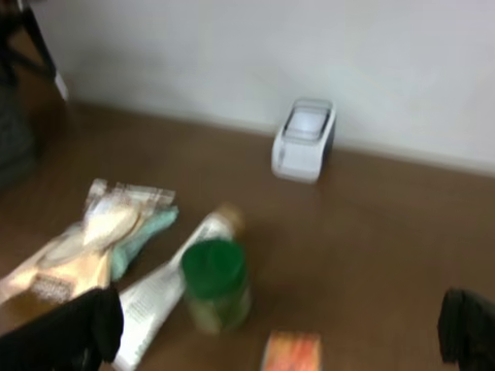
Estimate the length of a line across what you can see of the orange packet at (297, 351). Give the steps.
Real size: about 5.2 cm
Edges: (265, 351), (320, 351)
Size in pixels = 320 - 265 = 55 px
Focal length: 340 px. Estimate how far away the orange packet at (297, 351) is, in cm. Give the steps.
Depth = focal length * real size / size in pixels = 340 * 5.2 / 55 = 32.1 cm
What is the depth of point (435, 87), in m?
0.547
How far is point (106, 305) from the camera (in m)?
0.093
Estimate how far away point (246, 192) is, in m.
0.569
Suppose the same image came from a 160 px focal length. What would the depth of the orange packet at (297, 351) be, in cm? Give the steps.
Depth = focal length * real size / size in pixels = 160 * 5.2 / 55 = 15.1 cm
